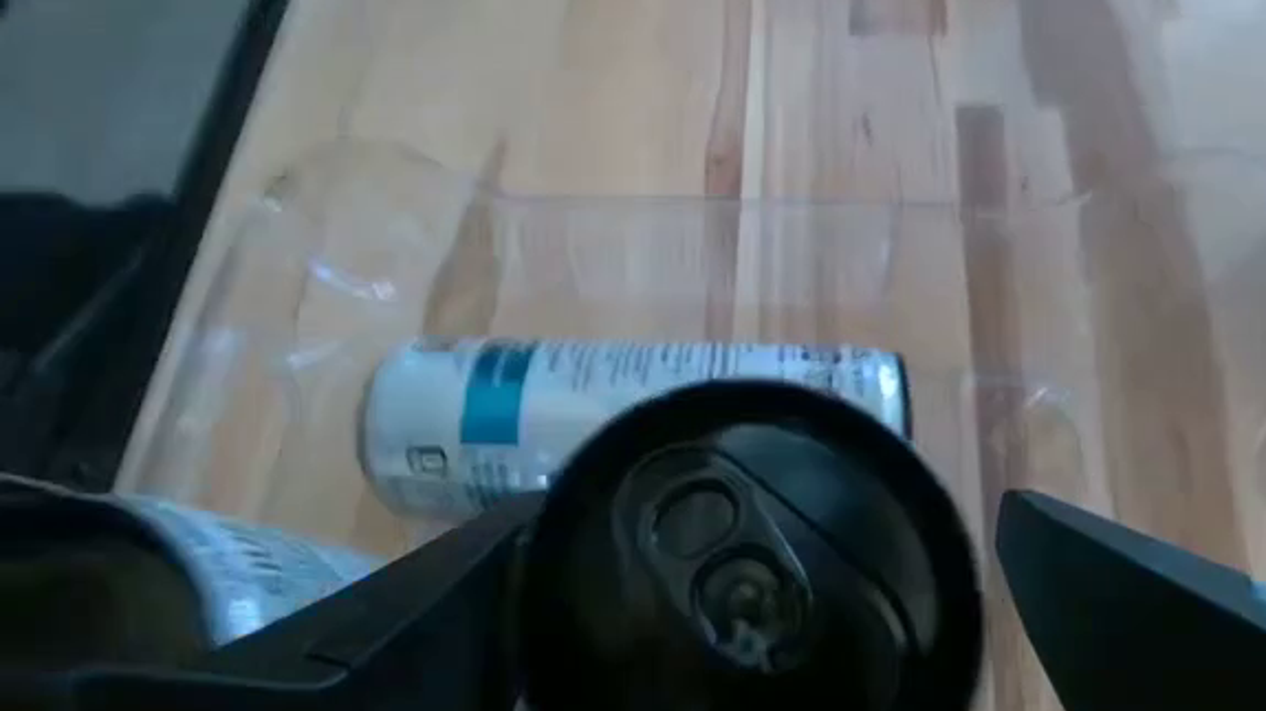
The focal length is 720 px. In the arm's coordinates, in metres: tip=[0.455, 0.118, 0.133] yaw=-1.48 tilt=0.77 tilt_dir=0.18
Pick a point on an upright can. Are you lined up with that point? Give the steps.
Upright can: pixel (749, 584)
Spot straight below the gripper: (787, 518)
Error right in the image ≈ -0.004 m
Error up in the image ≈ -0.014 m
Image right, in the arm's axes = (cos(yaw), sin(yaw)) = (cos(-1.48), sin(-1.48)) = (0.091, -0.996)
Image up, in the arm's axes = (-sin(yaw), cos(yaw)) = (0.996, 0.091)
Move = error right * image right + error up * image up = -0.004 * (0.091, -0.996) + (-0.014) * (0.996, 0.091) = (-0.014, 0.003) m
Goal = tip + move = (0.455, 0.118) + (-0.014, 0.003) = (0.441, 0.121) m
Length of the move = sqrt((-0.014)^2 + 0.003^2) = 0.014 m
Lined up (within 0.02 m)? 0.014 < 0.02, so yes
